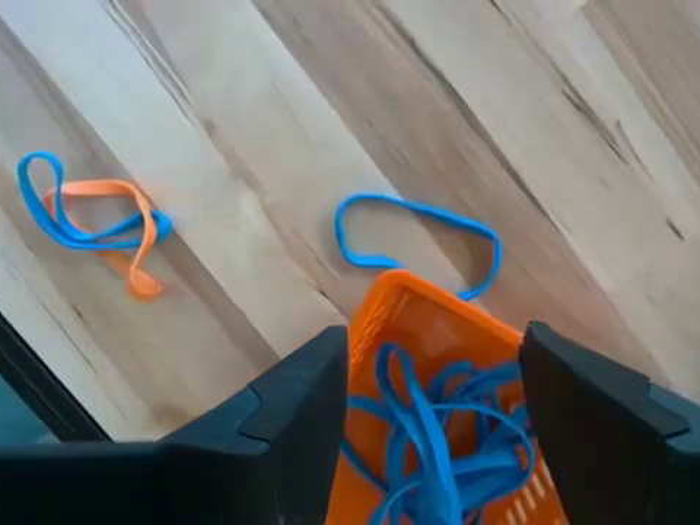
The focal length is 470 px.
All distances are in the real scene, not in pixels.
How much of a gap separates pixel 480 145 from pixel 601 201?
0.180 feet

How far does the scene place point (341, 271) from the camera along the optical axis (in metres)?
0.207

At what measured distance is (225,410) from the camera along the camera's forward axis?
0.217 ft

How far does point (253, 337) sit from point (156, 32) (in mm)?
135

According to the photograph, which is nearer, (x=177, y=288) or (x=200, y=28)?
(x=200, y=28)

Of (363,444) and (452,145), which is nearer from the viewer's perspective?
(452,145)

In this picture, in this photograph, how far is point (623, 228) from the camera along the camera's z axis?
7.27 inches

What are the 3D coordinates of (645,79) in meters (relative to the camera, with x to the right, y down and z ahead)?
(0.116, -0.072, 0.174)

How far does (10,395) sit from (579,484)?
0.266 metres

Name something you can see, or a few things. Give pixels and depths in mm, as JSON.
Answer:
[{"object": "orange basket", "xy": [438, 401], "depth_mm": 198}]

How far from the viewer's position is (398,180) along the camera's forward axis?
0.197 metres

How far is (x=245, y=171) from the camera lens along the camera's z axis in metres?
0.207

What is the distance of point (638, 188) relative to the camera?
7.13 inches

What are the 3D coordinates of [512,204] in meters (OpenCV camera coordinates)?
(0.068, -0.024, 0.191)

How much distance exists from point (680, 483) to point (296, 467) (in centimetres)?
4.8

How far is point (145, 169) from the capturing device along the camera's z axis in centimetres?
21.4

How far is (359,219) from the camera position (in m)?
0.202

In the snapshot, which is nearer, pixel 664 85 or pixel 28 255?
pixel 664 85
